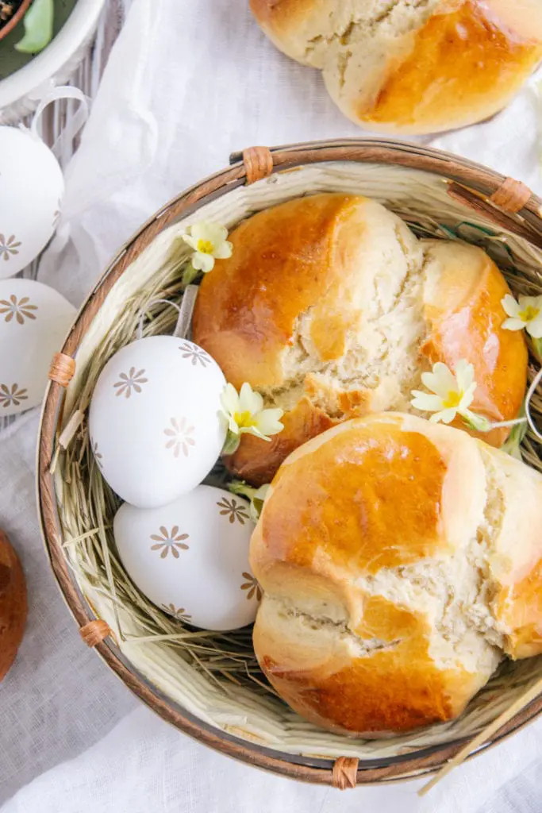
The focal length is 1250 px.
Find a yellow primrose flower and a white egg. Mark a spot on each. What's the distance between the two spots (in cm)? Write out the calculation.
Yellow primrose flower: pixel (248, 414), depth ≈ 42.5 cm
White egg: pixel (158, 418), depth ≈ 40.7 cm
Offset in the image plane ≈ 2.9 cm
Depth offset = 42.5 - 40.7 = 1.8 cm
Straight-line distance = √(offset in the image plane² + depth offset²) = √(2.9² + 1.8²) = 3.4 cm
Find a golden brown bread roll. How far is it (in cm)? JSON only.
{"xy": [351, 318], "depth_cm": 42.6}
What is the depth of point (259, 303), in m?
0.432
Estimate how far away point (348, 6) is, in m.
0.452
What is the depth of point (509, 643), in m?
0.407
